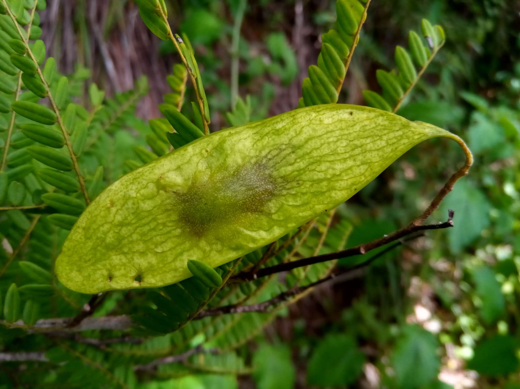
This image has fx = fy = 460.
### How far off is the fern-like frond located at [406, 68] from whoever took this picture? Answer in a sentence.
The distance from the camera to the fern-like frond located at [406, 68] is 11.4 cm.

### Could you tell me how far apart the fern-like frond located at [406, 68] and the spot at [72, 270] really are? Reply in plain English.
Straight-line distance, the fern-like frond located at [406, 68] to the spot at [72, 270]: 9.0 cm.

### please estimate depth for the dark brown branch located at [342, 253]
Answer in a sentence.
From the look of it, the dark brown branch located at [342, 253] is 9.6 cm from the camera.

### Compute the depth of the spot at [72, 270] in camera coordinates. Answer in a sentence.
The spot at [72, 270] has a depth from the camera of 9.2 cm.

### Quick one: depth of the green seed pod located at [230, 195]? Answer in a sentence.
Looking through the camera, the green seed pod located at [230, 195] is about 9.6 cm away.

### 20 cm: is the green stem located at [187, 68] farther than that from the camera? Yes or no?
No.

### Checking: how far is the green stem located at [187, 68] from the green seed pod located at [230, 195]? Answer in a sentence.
The 3D distance between the green stem located at [187, 68] and the green seed pod located at [230, 195] comes to 2.7 cm.

